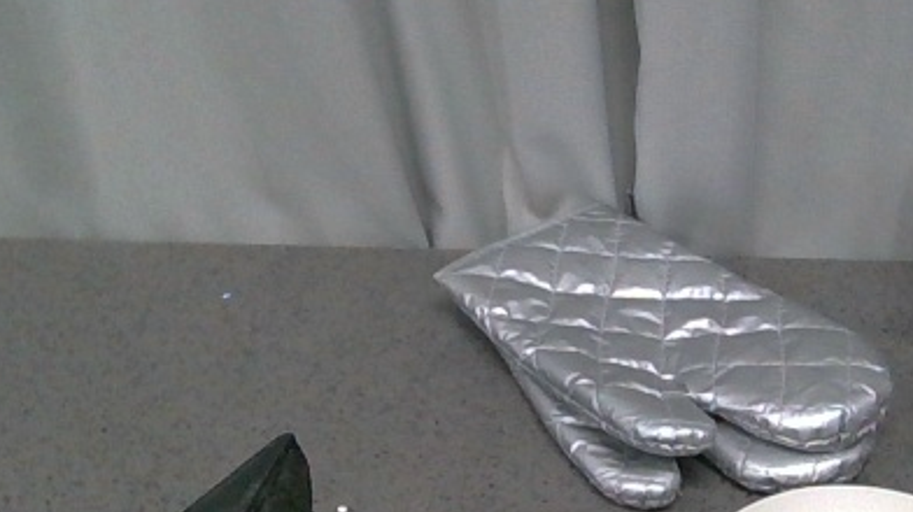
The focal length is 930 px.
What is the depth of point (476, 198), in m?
0.680
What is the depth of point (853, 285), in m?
0.664
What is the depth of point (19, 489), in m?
0.473
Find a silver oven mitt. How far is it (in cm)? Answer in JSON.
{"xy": [630, 340], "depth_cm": 54.2}
